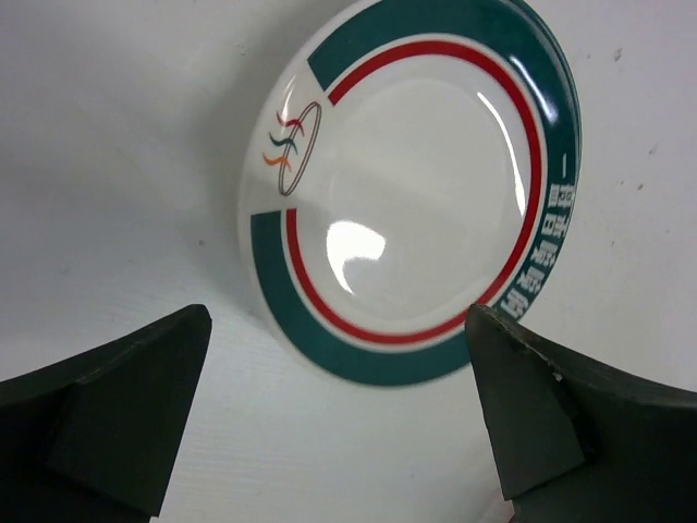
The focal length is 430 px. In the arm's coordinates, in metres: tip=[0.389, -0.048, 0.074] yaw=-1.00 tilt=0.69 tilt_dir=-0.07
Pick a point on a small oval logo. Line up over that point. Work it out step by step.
Small oval logo: at (292, 148)
Where the gripper would land: (287, 268)
Offset right in the picture: about 0.005 m
Offset up in the picture: about 0.053 m
Picture right, in the arm's axes = (cos(yaw), sin(yaw)) = (cos(-1.00), sin(-1.00)) = (0.540, -0.841)
Picture up, in the arm's axes = (-sin(yaw), cos(yaw)) = (0.841, 0.540)
Move = offset right * picture right + offset up * picture up = 0.005 * (0.540, -0.841) + 0.053 * (0.841, 0.540) = (0.047, 0.024) m
New position = tip + move = (0.389, -0.048) + (0.047, 0.024) = (0.436, -0.024) m
Length of the move = sqrt(0.047^2 + 0.024^2) = 0.053 m
Already lined up (within 0.02 m)? 0.053 >= 0.02, so no
